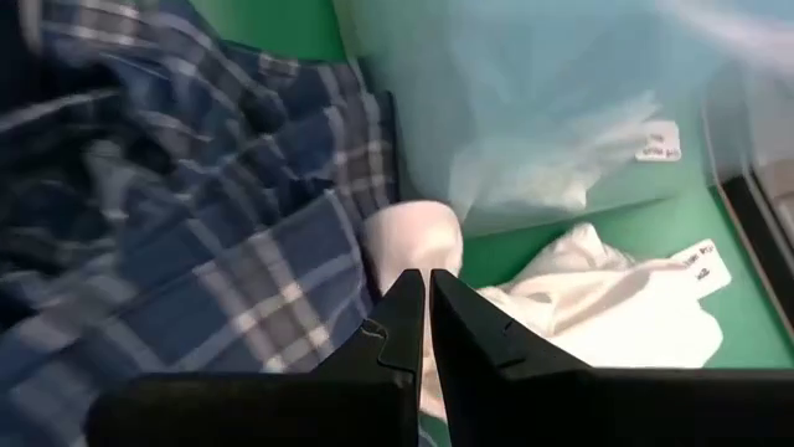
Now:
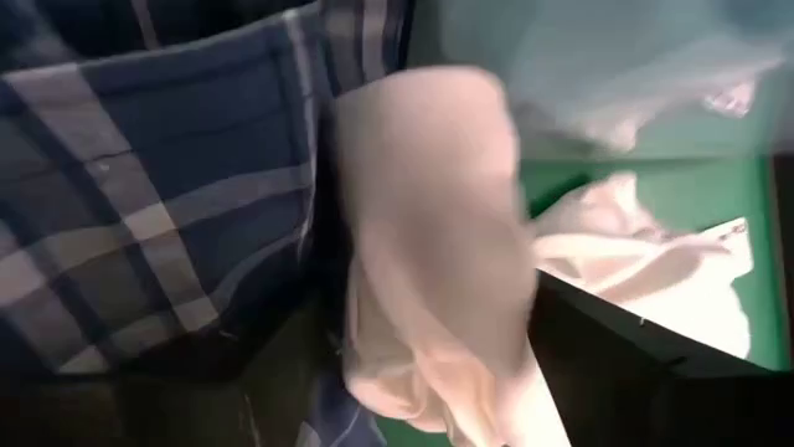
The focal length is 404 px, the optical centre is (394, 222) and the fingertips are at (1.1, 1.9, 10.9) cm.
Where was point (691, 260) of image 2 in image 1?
[645, 278]
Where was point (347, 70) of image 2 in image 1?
[368, 204]
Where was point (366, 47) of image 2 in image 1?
[376, 191]
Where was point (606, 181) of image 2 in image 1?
[571, 233]
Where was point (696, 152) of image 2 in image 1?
[649, 195]
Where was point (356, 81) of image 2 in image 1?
[373, 209]
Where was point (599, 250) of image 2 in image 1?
[570, 282]
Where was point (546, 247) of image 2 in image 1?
[529, 287]
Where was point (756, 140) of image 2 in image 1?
[702, 174]
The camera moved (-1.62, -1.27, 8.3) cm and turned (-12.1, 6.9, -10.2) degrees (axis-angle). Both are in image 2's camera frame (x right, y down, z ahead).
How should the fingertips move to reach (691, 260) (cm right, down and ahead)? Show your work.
Same point in image 1: (645, 278)
Lens distortion: small
With the camera's turn undone = (645, 278) rotated by (12.1, -6.9, 10.2) degrees = (573, 228)
Disparity in x = 573 − 691 = -118 px
Pixels from centre = 573 − 394 = 179 px
Depth = (focal length × move right − pixels from centre × move ahead) ÷ disparity = (404 × (-1.62) − 179 × 8.3) ÷ (-118) = (-654.48 − 1485.7) ÷ (-118) = -2140.18 ÷ (-118) = 18.1 cm
Right of the camera ≈ 13.5 cm
Down from the camera ≈ 1.7 cm
From the fingertips = (right, down, depth) − fingertips = (13.5, 1.7, 18.1) − (1.1, 1.9, 10.9) = (12.4, -0.2, 7.2) cm
Is that point where the fingertips would close? no
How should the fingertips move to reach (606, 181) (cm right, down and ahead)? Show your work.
Same point in image 1: (571, 233)
Lens distortion: small
With the camera's turn undone = (571, 233) rotated by (12.1, -6.9, 10.2) degrees = (520, 175)
Disparity in x = 520 − 606 = -86 px
Pixels from centre = 520 − 394 = 126 px
Depth = (focal length × move right − pixels from centre × move ahead) ÷ disparity = (404 × (-1.62) − 126 × 8.3) ÷ (-86) = (-654.48 − 1045.8) ÷ (-86) = -1700.28 ÷ (-86) = 19.8 cm
Right of the camera = (x − centre x) × depth ÷ focal length = (606 − 394) × 19.8 ÷ 404 = 10.4 cm
Down from the camera = (y − centre y) × depth ÷ focal length = (181 − 222) × 19.8 ÷ 404 = -2.0 cm
From the fingertips = (right, down, depth) − fingertips = (10.4, -2.0, 19.8) − (1.1, 1.9, 10.9) = (9.3, -3.9, 8.9) cm
Is that point where the fingertips would close? no
